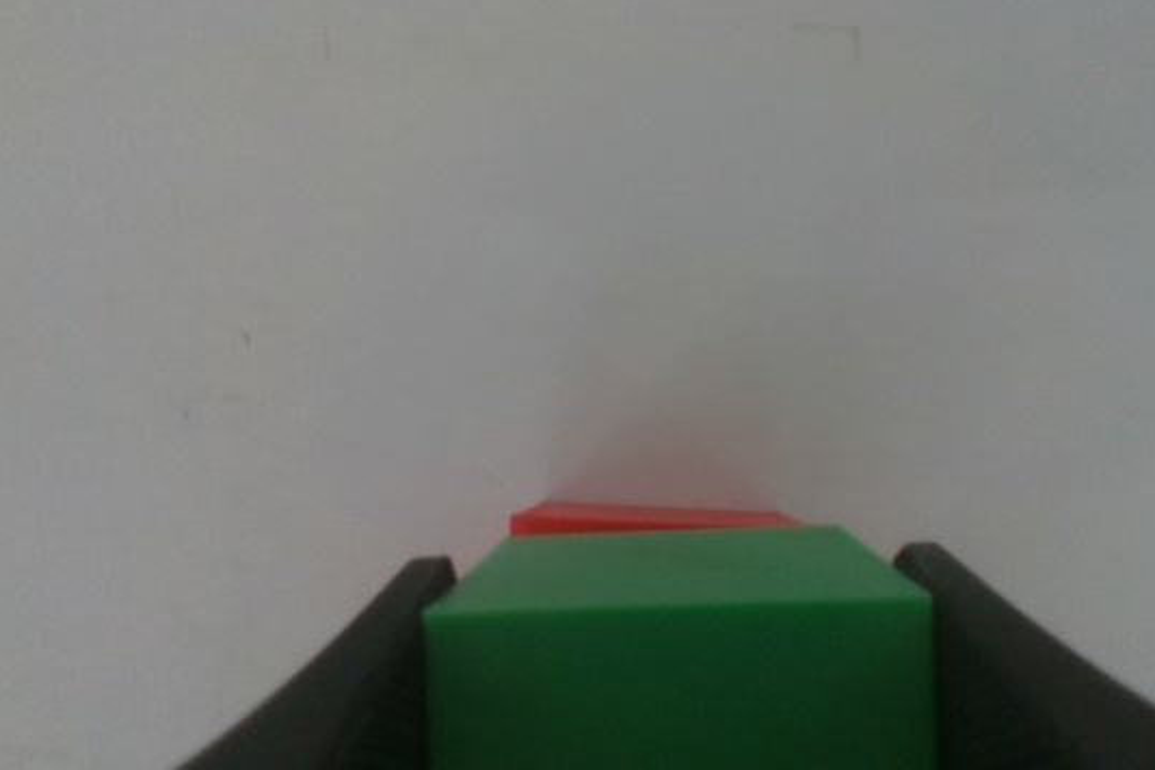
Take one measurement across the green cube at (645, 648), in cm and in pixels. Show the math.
True size ≈ 5.1 cm
Opposite edges: (429, 648), (931, 648)
Size in pixels = 931 - 429 = 502 px
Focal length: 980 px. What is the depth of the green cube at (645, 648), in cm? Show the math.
Depth = focal length * true size / size in pixels = 980 * 5.1 / 502 = 10.0 cm
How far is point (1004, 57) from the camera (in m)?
0.212
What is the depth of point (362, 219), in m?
0.207
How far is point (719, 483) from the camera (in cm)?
20.4
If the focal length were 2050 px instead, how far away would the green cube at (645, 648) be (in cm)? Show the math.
Depth = focal length * true size / size in pixels = 2050 * 5.1 / 502 = 20.8 cm
